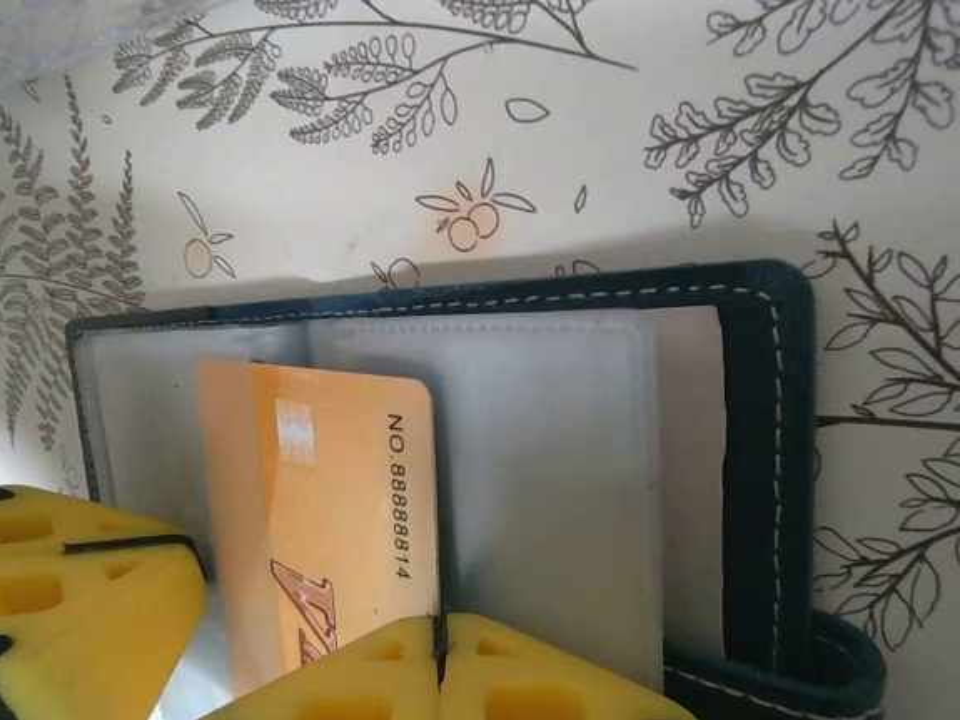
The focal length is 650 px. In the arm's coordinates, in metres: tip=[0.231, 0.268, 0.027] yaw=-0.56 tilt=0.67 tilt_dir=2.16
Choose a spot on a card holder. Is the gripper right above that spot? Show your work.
Card holder: at (798, 677)
Spot straight below the gripper: (495, 604)
Error right in the image ~ 0.044 m
Error up in the image ~ 0.005 m, ignoring height (the point only appears below the landing spot because of the viewpoint)
Image right, in the arm's axes = (cos(yaw), sin(yaw)) = (cos(-0.56), sin(-0.56)) = (0.847, -0.531)
Image up, in the arm's axes = (-sin(yaw), cos(yaw)) = (0.531, 0.847)
Move = error right * image right + error up * image up = 0.044 * (0.847, -0.531) + 0.005 * (0.531, 0.847) = (0.040, -0.019) m
New position = tip + move = (0.231, 0.268) + (0.040, -0.019) = (0.271, 0.249) m
Distance to move = sqrt(0.040**2 + (-0.019)**2) = 0.044 m
Lined up (within 0.02 m)? 0.044 >= 0.02, so no
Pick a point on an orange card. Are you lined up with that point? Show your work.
Orange card: at (319, 455)
Spot straight below the gripper: (495, 604)
Error right in the image ~ -0.021 m
Error up in the image ~ 0.026 m
Image right, in the arm's axes = (cos(yaw), sin(yaw)) = (cos(-0.56), sin(-0.56)) = (0.847, -0.531)
Image up, in the arm's axes = (-sin(yaw), cos(yaw)) = (0.531, 0.847)
Move = error right * image right + error up * image up = -0.021 * (0.847, -0.531) + 0.026 * (0.531, 0.847) = (-0.004, 0.033) m
New position = tip + move = (0.231, 0.268) + (-0.004, 0.033) = (0.227, 0.301) m
Distance to move = sqrt((-0.004)**2 + 0.033**2) = 0.033 m
Lined up (within 0.02 m)? 0.033 >= 0.02, so no
